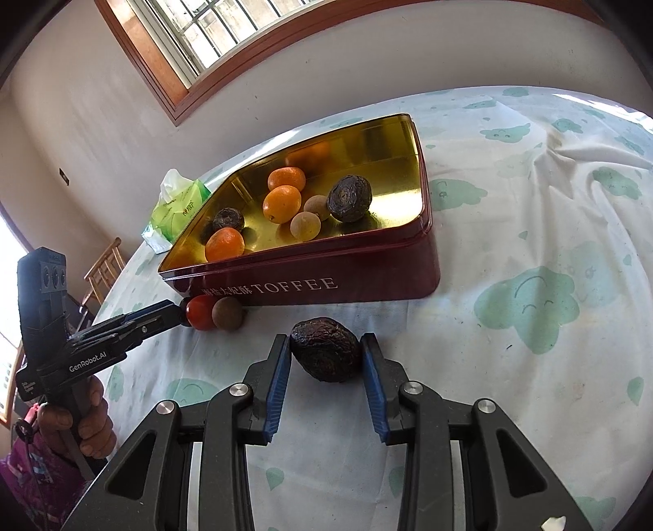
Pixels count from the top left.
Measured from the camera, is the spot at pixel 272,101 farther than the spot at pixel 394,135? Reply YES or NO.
YES.

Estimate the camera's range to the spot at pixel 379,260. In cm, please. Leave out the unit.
11.6

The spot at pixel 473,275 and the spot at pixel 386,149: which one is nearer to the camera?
spot at pixel 473,275

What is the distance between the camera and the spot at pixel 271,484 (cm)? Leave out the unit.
9.6

